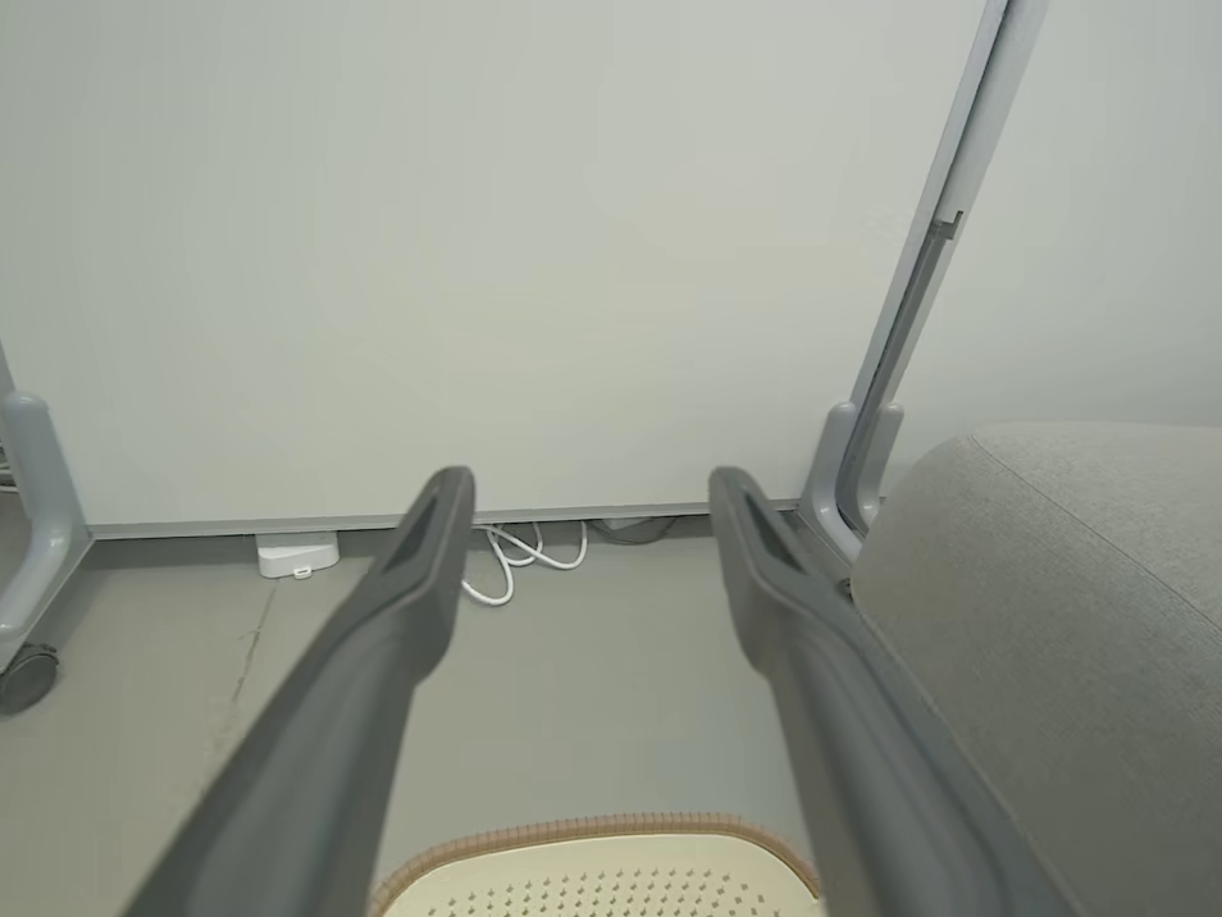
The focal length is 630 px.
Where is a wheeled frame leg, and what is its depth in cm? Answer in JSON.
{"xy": [13, 664], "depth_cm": 55.3}
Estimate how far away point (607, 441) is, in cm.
79.8
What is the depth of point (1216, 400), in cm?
103.3
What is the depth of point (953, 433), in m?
0.94
